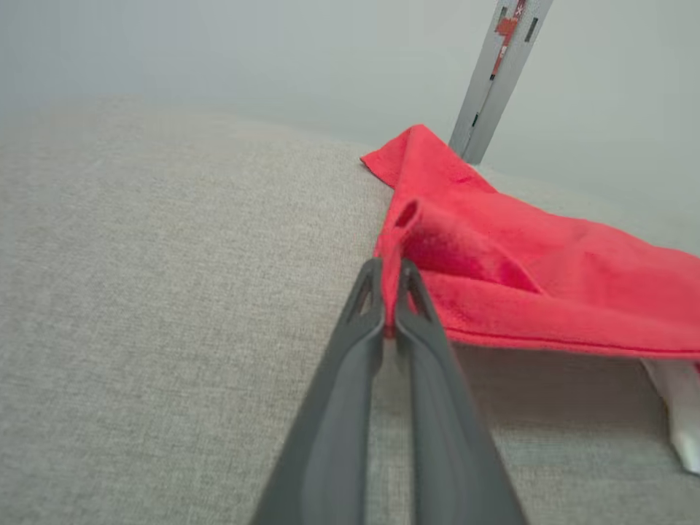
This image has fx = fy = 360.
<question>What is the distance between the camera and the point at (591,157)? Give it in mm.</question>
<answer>639 mm</answer>
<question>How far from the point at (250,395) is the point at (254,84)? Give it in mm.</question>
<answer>577 mm</answer>
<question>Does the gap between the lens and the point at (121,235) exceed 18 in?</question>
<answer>no</answer>
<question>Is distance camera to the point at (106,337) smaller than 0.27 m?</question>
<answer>yes</answer>
